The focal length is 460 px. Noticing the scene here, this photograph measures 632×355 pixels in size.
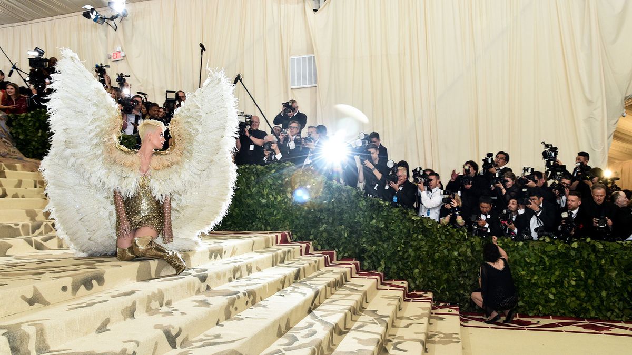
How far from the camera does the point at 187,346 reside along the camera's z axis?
253 cm

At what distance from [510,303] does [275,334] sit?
3500 millimetres

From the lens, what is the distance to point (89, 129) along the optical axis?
327 centimetres

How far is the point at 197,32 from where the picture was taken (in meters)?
11.2

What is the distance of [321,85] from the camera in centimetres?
1008

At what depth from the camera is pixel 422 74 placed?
9.48 m

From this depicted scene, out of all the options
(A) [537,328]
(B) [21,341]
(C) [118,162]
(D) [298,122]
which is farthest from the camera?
(D) [298,122]

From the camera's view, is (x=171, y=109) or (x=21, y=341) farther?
(x=171, y=109)

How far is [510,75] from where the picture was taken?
901 centimetres

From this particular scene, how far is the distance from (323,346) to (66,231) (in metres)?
2.07

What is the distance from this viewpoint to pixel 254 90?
10648mm

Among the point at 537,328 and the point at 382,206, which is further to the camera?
the point at 382,206

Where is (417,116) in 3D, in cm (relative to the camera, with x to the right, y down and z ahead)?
(211, -127, 949)

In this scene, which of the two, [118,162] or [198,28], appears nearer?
[118,162]

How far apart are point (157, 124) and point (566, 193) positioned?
552 centimetres

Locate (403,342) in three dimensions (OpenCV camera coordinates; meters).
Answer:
(0.74, 1.40, 3.87)

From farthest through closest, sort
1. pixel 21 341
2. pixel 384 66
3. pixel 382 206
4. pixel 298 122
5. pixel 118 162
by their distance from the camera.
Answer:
pixel 384 66 → pixel 298 122 → pixel 382 206 → pixel 118 162 → pixel 21 341

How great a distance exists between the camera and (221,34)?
11023 mm

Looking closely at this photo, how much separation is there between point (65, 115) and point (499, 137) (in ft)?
26.0

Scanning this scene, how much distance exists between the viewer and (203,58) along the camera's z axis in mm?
11188

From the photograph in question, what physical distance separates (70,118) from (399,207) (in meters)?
4.17

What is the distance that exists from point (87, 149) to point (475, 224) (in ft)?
15.8

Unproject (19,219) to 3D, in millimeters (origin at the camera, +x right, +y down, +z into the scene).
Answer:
(-3148, 441, 4836)
